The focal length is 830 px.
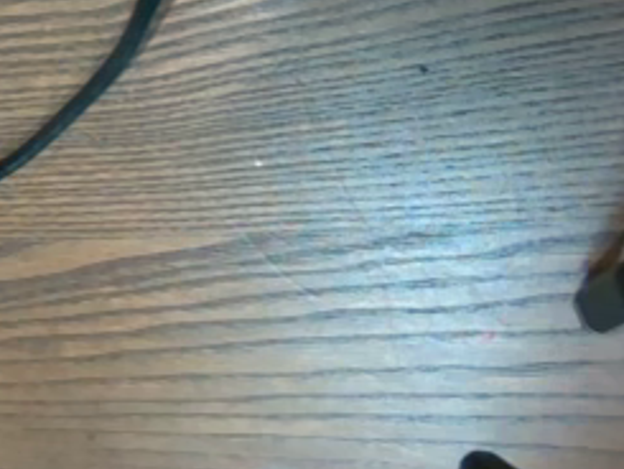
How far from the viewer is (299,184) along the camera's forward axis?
0.21 m

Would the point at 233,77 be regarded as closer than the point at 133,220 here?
Yes

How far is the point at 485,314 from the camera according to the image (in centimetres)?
22.1

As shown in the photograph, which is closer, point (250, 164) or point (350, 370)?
point (250, 164)

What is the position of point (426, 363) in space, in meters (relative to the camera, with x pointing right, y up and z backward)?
(0.030, -0.035, -0.236)

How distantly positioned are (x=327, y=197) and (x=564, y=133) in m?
0.06

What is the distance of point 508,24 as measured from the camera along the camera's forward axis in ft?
0.58

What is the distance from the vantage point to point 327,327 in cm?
23.7

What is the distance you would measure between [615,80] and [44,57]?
135 millimetres

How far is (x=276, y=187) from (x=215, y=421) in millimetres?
97

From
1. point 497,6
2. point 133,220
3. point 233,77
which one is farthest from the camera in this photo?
point 133,220

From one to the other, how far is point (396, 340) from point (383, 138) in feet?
0.20

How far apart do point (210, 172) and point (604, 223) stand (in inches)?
3.70

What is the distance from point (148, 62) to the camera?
201mm

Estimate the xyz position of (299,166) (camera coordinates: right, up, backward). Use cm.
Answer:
(-0.4, 1.7, -20.9)

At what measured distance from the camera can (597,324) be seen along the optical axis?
211 mm

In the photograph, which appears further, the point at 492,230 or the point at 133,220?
the point at 133,220

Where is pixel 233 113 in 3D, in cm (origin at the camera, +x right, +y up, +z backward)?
(-2.0, 3.0, -20.4)

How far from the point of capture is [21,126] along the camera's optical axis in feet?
0.73

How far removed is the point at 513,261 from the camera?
0.21m

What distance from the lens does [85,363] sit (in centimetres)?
27.3

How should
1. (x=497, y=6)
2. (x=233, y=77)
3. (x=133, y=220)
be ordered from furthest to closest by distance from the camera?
1. (x=133, y=220)
2. (x=233, y=77)
3. (x=497, y=6)

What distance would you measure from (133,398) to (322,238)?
0.10 m
